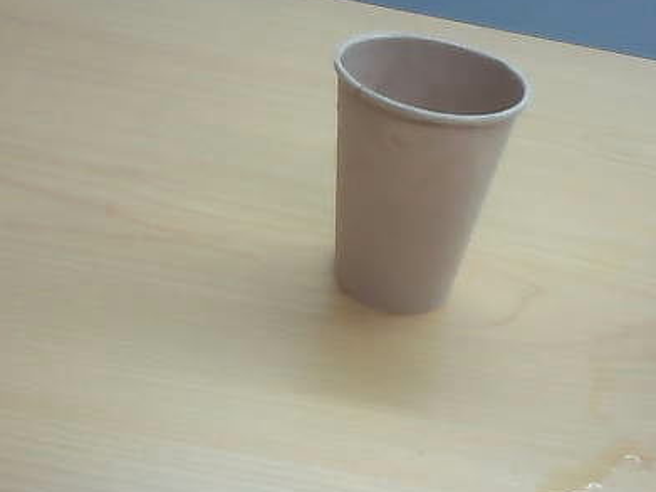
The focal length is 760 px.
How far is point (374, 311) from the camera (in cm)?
32.5
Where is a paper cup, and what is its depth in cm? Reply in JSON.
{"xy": [401, 222], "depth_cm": 29.1}
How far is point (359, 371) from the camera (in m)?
0.29
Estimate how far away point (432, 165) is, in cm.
27.2
